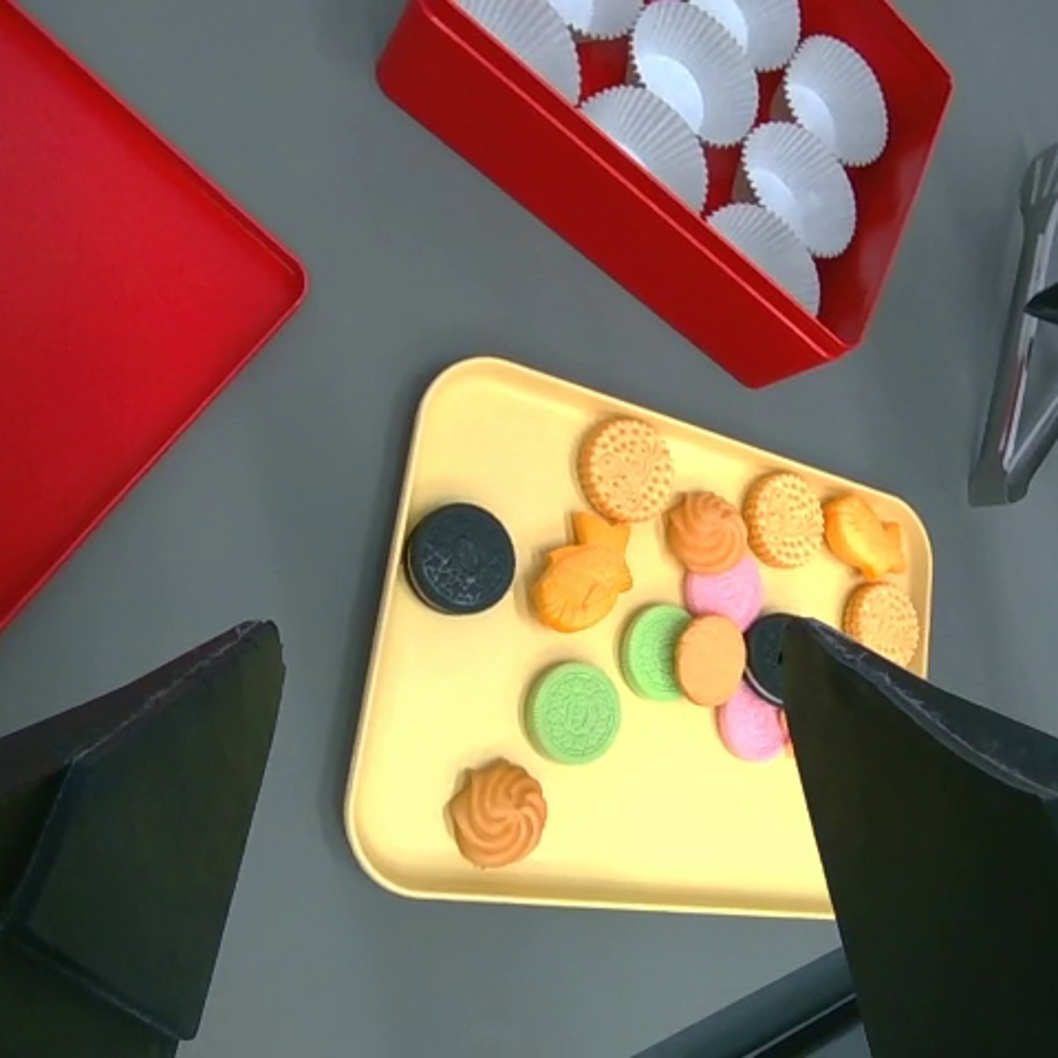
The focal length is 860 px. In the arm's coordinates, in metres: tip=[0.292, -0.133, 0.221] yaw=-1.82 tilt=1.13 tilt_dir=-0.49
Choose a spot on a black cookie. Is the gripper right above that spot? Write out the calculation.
Black cookie: pixel (459, 560)
Going straight down, the gripper lands at: (290, 675)
Error right in the picture ≈ 0.062 m
Error up in the picture ≈ 0.046 m
Picture right, in the arm's axes = (cos(yaw), sin(yaw)) = (cos(-1.82), sin(-1.82)) = (-0.247, -0.969)
Picture up, in the arm's axes = (-sin(yaw), cos(yaw)) = (0.969, -0.247)
Move = error right · picture right + error up · picture up = 0.062 · (-0.247, -0.969) + 0.046 · (0.969, -0.247) = (0.029, -0.071) m
Goal = tip + move = (0.292, -0.133) + (0.029, -0.071) = (0.321, -0.204) m
Length of the move = √(0.029² + (-0.071)²) = 0.077 m
Lined up (within 0.02 m)? 0.077 ≥ 0.02, so no
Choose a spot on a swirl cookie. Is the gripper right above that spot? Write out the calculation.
Swirl cookie: pixel (499, 805)
Going straight down, the gripper lands at: (290, 675)
Error right in the picture ≈ 0.083 m
Error up in the picture ≈ -0.051 m
Picture right, in the arm's axes = (cos(yaw), sin(yaw)) = (cos(-1.82), sin(-1.82)) = (-0.247, -0.969)
Picture up, in the arm's axes = (-sin(yaw), cos(yaw)) = (0.969, -0.247)
Move = error right · picture right + error up · picture up = 0.083 · (-0.247, -0.969) + (-0.051) · (0.969, -0.247) = (-0.070, -0.068) m
Goal = tip + move = (0.292, -0.133) + (-0.070, -0.068) = (0.222, -0.201) m
Length of the move = √((-0.070)² + (-0.068)²) = 0.098 m
Lined up (within 0.02 m)? 0.098 ≥ 0.02, so no
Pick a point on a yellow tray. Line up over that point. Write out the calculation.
Yellow tray: pixel (671, 825)
Going straight down, the gripper lands at: (290, 675)
Error right in the picture ≈ 0.178 m
Error up in the picture ≈ -0.065 m
Picture right, in the arm's axes = (cos(yaw), sin(yaw)) = (cos(-1.82), sin(-1.82)) = (-0.247, -0.969)
Picture up, in the arm's axes = (-sin(yaw), cos(yaw)) = (0.969, -0.247)
Move = error right · picture right + error up · picture up = 0.178 · (-0.247, -0.969) + (-0.065) · (0.969, -0.247) = (-0.107, -0.156) m
Goal = tip + move = (0.292, -0.133) + (-0.107, -0.156) = (0.185, -0.289) m
Length of the move = √((-0.107)² + (-0.156)²) = 0.189 m
Lined up already (within 0.02 m)? 0.189 ≥ 0.02, so no
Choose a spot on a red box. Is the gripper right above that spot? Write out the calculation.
Red box: pixel (446, 71)
Going straight down, the gripper lands at: (290, 675)
Error right in the picture ≈ 0.039 m
Error up in the picture ≈ 0.240 m
Picture right, in the arm's axes = (cos(yaw), sin(yaw)) = (cos(-1.82), sin(-1.82)) = (-0.247, -0.969)
Picture up, in the arm's axes = (-sin(yaw), cos(yaw)) = (0.969, -0.247)
Move = error right · picture right + error up · picture up = 0.039 · (-0.247, -0.969) + 0.240 · (0.969, -0.247) = (0.223, -0.097) m
Goal = tip + move = (0.292, -0.133) + (0.223, -0.097) = (0.515, -0.230) m
Length of the move = √(0.223² + (-0.097)²) = 0.243 m
Lined up (within 0.02 m)? 0.243 ≥ 0.02, so no
